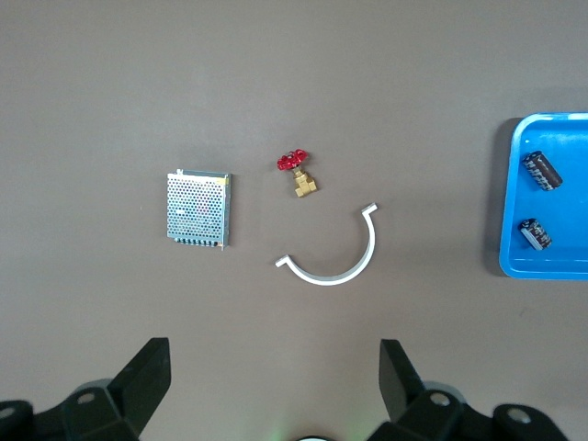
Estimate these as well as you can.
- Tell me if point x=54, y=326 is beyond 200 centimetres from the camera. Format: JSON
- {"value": false}
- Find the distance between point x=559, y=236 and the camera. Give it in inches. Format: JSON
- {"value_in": 23.3}
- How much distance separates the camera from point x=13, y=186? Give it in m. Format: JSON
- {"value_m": 0.655}
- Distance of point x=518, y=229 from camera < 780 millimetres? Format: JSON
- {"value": true}
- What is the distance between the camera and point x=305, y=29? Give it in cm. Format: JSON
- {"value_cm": 56.5}
